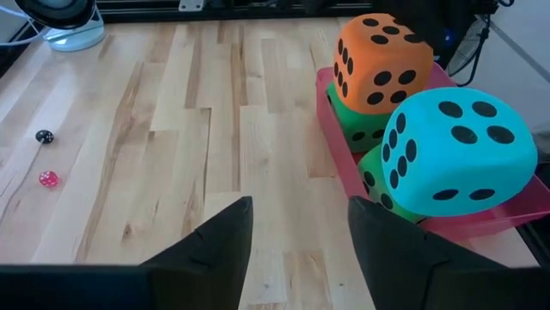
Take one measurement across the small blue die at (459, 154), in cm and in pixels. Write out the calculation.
Actual span ≈ 10.1 cm
Edges: (459, 88), (459, 214)
Apparent span = 214 - 88 = 126 px
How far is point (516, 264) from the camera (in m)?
0.30
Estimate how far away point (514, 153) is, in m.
0.18
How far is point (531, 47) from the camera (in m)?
2.04
